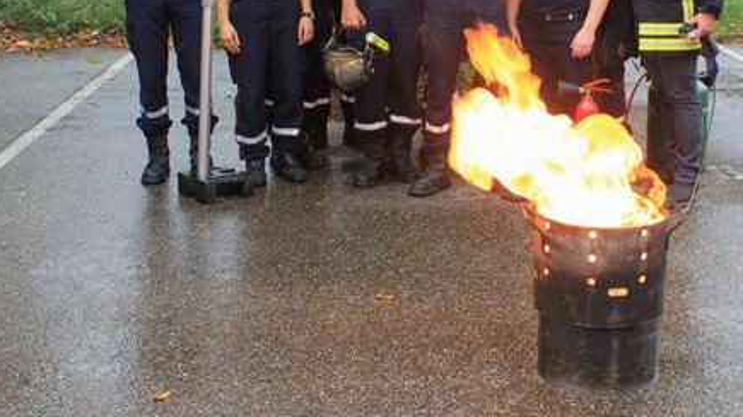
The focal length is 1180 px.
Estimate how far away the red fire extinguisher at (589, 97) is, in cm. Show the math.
Endpoints: (607, 78), (575, 122)
True size ≈ 28.1 cm
Apparent size = √((607 - 575)² + (122 - 78)²) = 54 px
Depth = focal length · true size / apparent size = 1180 · 28.1 / 54 = 614.0 cm
